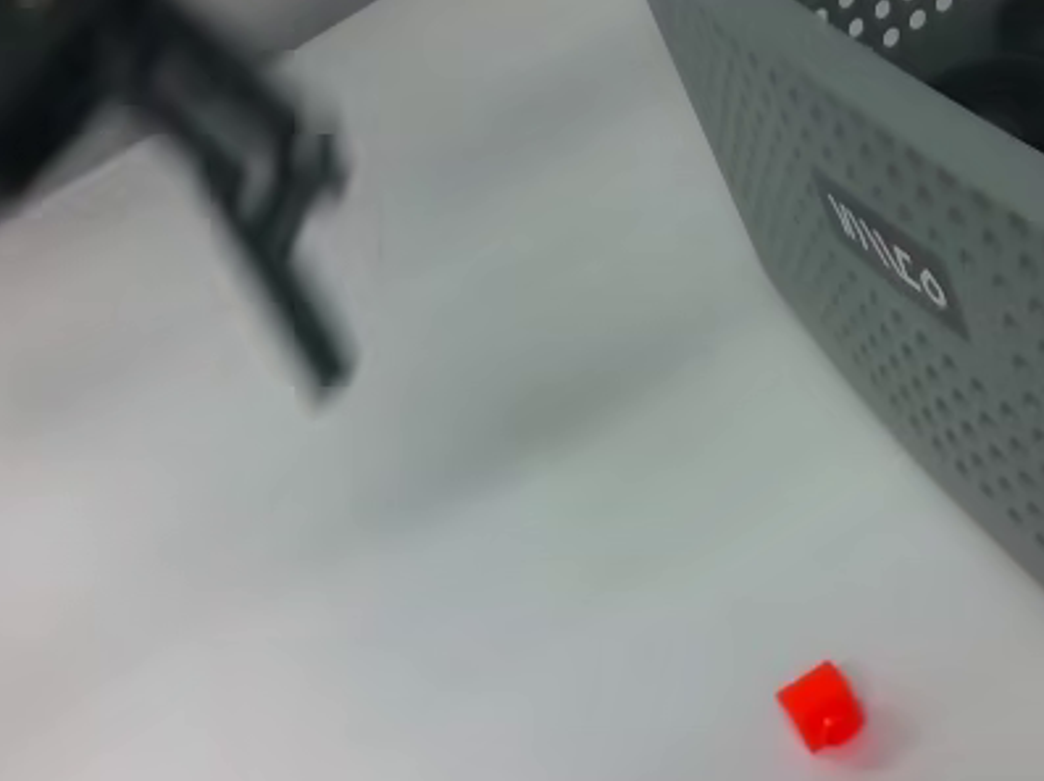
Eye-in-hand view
- Is the block more than 3.3 centimetres in width?
= no
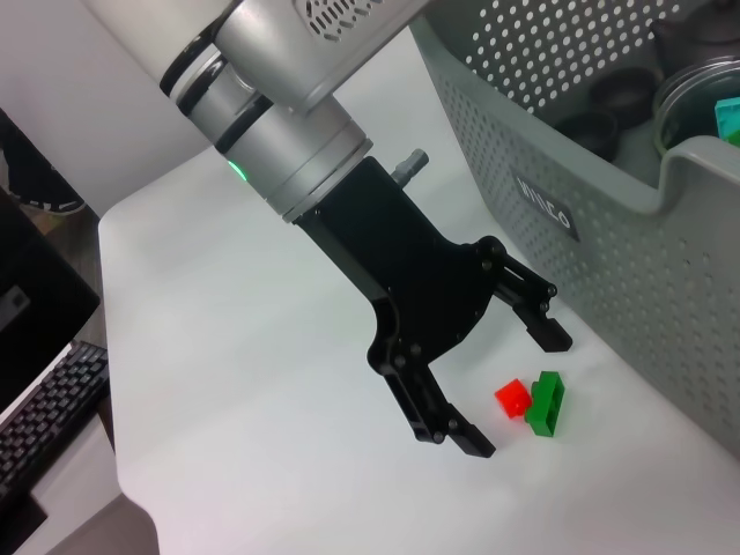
- Is the small red block more than 3.9 centimetres in width?
= no
